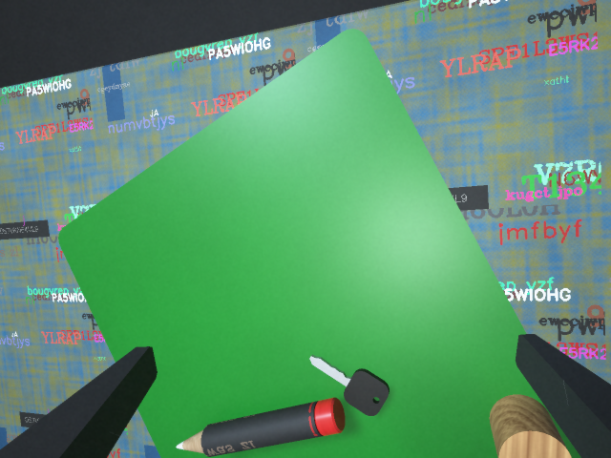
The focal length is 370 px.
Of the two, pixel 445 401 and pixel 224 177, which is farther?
pixel 224 177

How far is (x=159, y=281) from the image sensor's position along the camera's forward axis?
26.3 cm

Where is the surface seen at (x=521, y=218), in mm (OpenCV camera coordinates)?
(111, -6, 184)

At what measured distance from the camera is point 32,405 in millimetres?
315

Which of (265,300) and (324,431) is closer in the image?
(324,431)

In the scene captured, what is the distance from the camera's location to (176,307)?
0.854ft

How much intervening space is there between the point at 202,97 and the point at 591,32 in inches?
8.39

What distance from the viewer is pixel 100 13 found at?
108.3 cm

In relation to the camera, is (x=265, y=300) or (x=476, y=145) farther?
(x=265, y=300)

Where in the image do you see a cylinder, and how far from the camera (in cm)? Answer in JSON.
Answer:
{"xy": [525, 429], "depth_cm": 16.2}

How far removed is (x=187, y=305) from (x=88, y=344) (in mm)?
94

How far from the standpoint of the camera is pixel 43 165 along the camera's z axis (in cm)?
29.0

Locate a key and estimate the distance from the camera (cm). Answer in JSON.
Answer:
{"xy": [357, 386], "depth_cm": 21.7}

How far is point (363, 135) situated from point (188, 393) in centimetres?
20.7

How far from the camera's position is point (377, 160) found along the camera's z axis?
0.676 ft

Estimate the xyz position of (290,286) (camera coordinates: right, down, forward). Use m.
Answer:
(-0.009, 0.035, 0.230)

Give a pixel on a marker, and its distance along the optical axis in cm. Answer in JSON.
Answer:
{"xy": [269, 428], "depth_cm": 22.3}

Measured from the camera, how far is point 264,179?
9.06 inches

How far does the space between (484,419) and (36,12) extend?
1498mm

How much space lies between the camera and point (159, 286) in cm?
26.3
